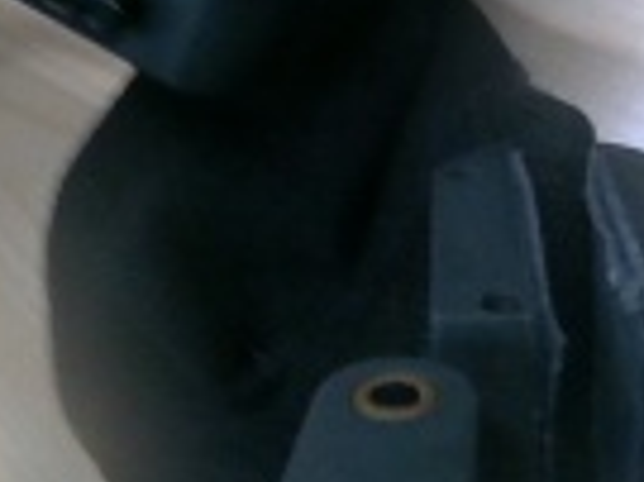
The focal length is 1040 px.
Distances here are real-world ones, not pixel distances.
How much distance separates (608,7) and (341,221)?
0.166 ft

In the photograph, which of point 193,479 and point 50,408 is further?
point 50,408

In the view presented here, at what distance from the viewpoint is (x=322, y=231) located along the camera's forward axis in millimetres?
137

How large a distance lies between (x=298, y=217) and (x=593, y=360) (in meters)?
0.057

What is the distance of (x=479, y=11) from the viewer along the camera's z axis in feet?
0.502

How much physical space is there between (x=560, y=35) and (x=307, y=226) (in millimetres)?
47

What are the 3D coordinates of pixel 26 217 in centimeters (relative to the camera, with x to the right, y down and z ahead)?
(-5.4, -0.5, 20.4)

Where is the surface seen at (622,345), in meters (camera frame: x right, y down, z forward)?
(0.024, 0.008, 0.082)

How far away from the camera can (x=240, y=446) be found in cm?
13.2

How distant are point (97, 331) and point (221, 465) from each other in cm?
3.4

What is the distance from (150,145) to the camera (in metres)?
0.156

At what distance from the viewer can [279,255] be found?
140 mm

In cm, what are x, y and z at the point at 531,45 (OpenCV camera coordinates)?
(3.1, -2.9, 14.8)

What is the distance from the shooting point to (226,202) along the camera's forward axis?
5.77 inches

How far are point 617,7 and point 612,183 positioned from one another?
58 mm

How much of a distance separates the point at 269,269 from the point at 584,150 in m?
0.045

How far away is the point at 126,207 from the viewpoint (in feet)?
0.504

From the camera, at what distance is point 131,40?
0.421 ft

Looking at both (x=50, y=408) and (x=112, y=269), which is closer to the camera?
(x=112, y=269)

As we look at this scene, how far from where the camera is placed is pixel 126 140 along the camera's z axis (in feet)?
0.535
